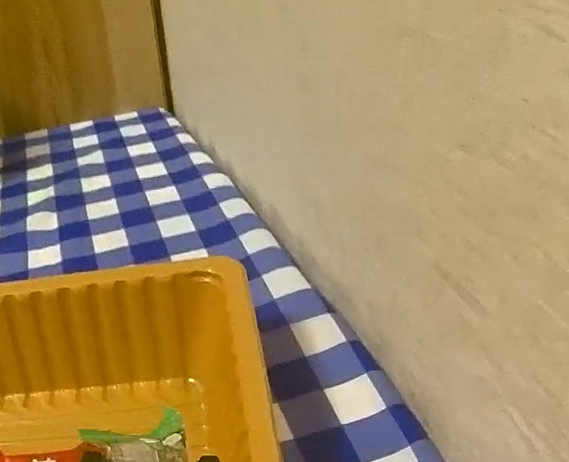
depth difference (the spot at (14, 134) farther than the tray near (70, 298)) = 36 cm
